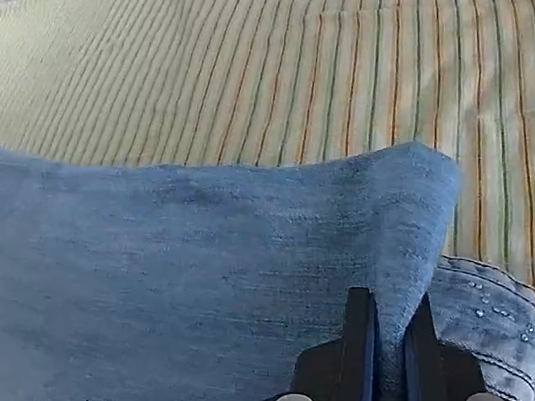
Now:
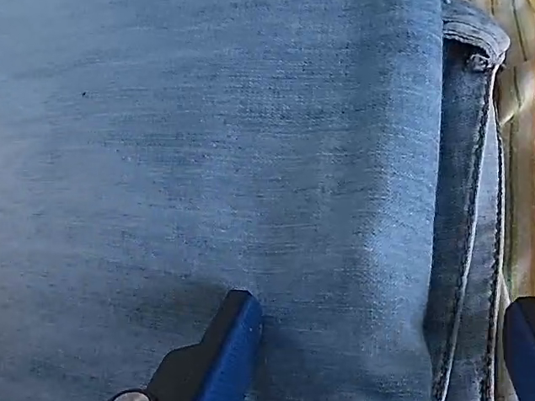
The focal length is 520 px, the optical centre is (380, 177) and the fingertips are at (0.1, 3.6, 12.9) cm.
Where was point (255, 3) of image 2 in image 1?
[261, 330]
